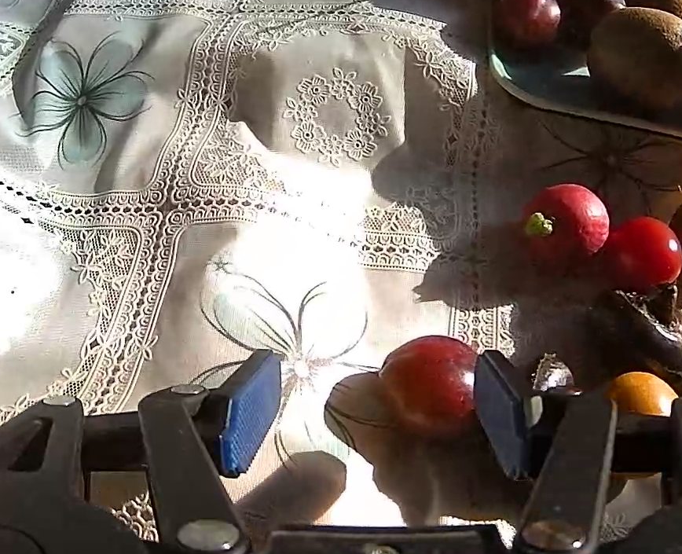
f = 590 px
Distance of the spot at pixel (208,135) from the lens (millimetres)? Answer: ~255 mm
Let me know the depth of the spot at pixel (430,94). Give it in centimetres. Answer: ~26.1 cm
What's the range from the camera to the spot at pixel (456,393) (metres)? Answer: ~0.182 m
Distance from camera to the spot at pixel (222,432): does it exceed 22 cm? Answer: No
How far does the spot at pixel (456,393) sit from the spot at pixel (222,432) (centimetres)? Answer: ~9.7 cm
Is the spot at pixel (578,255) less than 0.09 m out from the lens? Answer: No
